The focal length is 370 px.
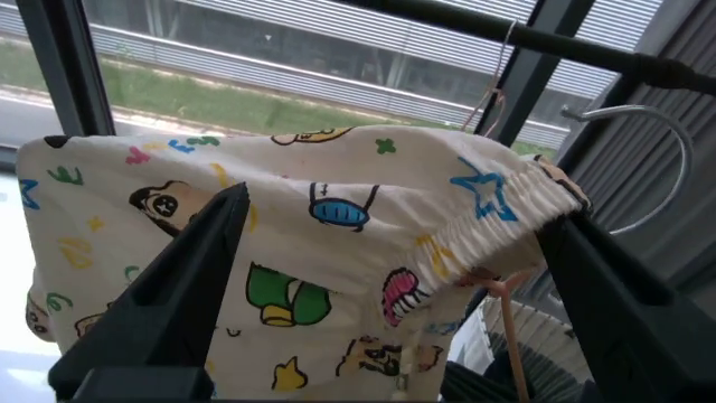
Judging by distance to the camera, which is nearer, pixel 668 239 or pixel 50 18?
pixel 50 18

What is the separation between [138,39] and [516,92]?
50.18 inches

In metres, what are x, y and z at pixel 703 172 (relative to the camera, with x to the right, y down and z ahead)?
(1.223, -0.108, 1.250)

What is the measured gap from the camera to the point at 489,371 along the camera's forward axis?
2.588ft

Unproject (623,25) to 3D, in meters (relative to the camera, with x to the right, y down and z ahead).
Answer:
(0.842, -0.554, 1.111)

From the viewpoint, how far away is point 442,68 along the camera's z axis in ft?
4.083

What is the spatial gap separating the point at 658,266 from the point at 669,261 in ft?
0.148

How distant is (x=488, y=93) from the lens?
131.8cm

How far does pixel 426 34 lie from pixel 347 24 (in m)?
0.255

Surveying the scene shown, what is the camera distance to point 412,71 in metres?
1.250

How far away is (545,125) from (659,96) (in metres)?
0.356

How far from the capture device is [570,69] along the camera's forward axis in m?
1.197

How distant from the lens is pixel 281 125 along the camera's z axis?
4.580ft

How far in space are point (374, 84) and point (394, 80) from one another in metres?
0.072

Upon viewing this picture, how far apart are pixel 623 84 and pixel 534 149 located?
0.361 metres

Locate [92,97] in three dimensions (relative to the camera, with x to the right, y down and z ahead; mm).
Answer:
(-895, -366, 1250)

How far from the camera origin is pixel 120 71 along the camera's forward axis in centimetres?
125.8

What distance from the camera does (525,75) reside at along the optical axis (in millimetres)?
1203

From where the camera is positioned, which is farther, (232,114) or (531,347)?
(232,114)

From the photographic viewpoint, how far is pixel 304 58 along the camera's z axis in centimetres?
122.1

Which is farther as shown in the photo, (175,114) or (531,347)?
(175,114)
